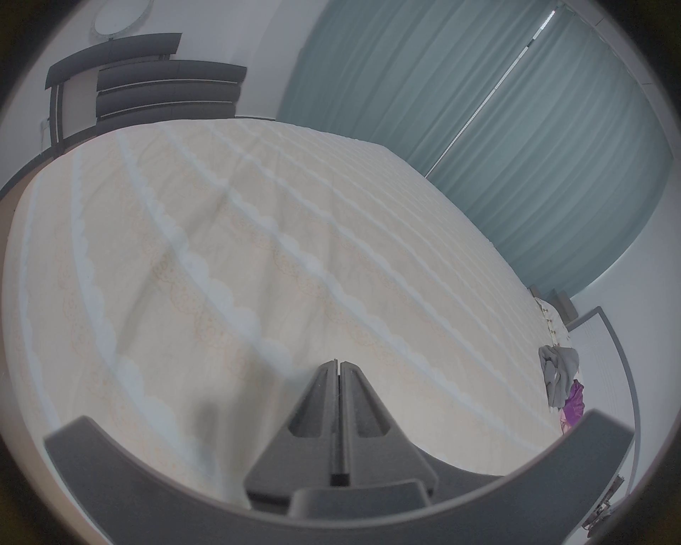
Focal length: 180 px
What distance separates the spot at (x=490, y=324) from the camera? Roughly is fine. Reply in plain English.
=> Maybe 0.29m.
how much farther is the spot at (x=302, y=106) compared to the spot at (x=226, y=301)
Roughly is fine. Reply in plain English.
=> That's about 1.31m.
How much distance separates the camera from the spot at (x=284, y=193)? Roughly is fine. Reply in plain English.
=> Estimated at 0.21m.
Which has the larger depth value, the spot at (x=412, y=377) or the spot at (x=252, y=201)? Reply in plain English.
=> The spot at (x=252, y=201), I'd say.
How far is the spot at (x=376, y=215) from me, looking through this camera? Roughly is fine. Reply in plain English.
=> Maybe 0.29m.
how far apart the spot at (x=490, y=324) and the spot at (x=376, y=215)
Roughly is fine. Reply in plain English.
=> 0.30m or so.
